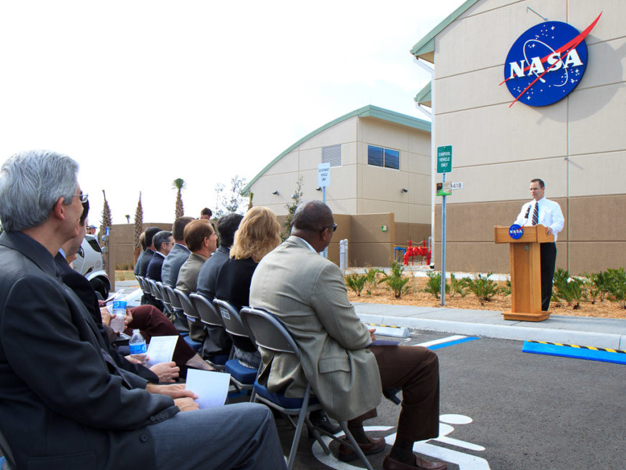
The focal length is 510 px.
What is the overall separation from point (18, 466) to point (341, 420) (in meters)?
1.62

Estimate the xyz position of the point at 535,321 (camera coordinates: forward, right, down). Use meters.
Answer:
(7.68, 3.33, 1.29)

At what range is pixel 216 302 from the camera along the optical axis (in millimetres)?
3919

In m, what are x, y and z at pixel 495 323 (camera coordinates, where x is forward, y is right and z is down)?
(7.68, 2.73, 1.33)

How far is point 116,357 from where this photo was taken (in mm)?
2326

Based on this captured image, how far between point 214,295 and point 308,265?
5.64 feet

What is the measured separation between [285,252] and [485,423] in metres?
2.17

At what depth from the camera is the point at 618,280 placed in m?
9.07

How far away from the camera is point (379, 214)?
2453 cm

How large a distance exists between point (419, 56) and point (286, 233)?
7.91m

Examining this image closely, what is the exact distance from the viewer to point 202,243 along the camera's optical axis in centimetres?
520

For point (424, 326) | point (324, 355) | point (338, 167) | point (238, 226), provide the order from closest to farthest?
point (324, 355), point (238, 226), point (424, 326), point (338, 167)

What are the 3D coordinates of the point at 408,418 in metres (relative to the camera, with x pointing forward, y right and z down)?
(3.03, 0.57, 1.09)

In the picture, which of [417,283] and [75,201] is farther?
[417,283]

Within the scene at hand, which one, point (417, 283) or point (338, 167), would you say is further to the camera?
point (338, 167)

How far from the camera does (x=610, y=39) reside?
14.2m

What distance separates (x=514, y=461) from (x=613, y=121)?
45.1ft

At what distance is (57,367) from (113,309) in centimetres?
279

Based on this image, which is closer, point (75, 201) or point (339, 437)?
point (75, 201)

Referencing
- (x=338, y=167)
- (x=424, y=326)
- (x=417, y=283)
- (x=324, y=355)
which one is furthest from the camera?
(x=338, y=167)

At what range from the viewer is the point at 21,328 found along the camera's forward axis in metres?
1.56

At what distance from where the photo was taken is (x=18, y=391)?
1621 millimetres

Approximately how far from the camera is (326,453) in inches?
135
